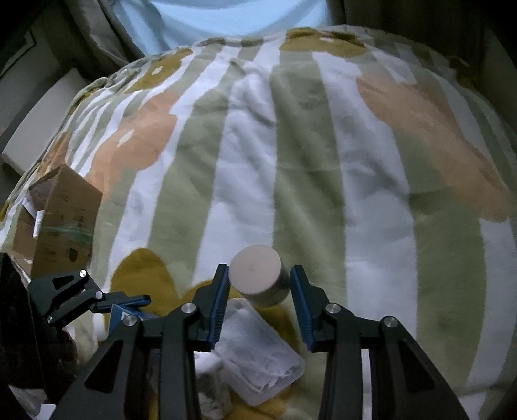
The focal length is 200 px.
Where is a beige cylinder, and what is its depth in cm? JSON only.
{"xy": [258, 274], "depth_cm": 9.9}
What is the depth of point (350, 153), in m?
0.17
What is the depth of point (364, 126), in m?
0.16
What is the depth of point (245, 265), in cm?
10.6
